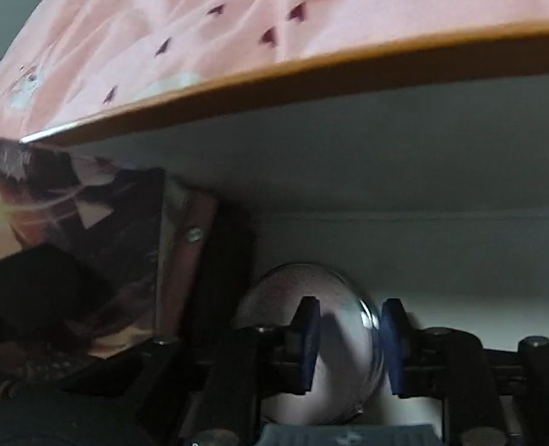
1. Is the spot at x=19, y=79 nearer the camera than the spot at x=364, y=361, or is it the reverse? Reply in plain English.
It looks like the spot at x=364, y=361 is nearer.
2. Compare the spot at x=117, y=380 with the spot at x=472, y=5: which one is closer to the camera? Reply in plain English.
That's the spot at x=117, y=380.
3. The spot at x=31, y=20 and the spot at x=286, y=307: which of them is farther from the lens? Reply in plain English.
The spot at x=31, y=20, it's more distant.
